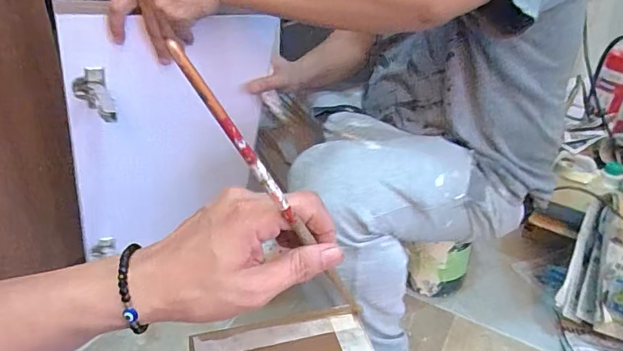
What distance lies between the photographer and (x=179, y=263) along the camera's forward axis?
0.29 m

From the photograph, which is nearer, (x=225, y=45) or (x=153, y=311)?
(x=153, y=311)

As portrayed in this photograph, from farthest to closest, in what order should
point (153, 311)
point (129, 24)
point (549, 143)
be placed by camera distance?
1. point (549, 143)
2. point (129, 24)
3. point (153, 311)

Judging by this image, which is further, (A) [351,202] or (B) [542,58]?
(B) [542,58]

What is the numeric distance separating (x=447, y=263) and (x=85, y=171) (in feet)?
2.41

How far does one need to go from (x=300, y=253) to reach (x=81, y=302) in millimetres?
145

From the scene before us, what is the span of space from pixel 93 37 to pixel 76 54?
0.03 meters

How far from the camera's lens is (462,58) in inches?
26.47

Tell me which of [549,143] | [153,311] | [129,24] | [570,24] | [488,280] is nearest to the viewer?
[153,311]

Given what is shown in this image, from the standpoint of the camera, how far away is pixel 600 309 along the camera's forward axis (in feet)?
2.92

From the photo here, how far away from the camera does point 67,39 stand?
0.55 m

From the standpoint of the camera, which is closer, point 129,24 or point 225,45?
point 129,24

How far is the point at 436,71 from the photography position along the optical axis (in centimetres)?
71.5

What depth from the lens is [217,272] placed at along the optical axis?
0.28m

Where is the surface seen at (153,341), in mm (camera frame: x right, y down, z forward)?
(-315, 331, 910)

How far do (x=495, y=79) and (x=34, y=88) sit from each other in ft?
2.32

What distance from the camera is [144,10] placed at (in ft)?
1.81

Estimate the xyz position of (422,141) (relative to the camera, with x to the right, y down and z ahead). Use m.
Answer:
(0.161, -0.049, 0.663)

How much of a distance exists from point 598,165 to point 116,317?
4.156 feet

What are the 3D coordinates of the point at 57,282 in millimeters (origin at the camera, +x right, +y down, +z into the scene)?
(-169, 72, 305)

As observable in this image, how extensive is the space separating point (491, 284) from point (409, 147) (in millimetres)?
638

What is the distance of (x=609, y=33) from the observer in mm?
2212

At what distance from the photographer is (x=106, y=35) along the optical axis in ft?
1.85
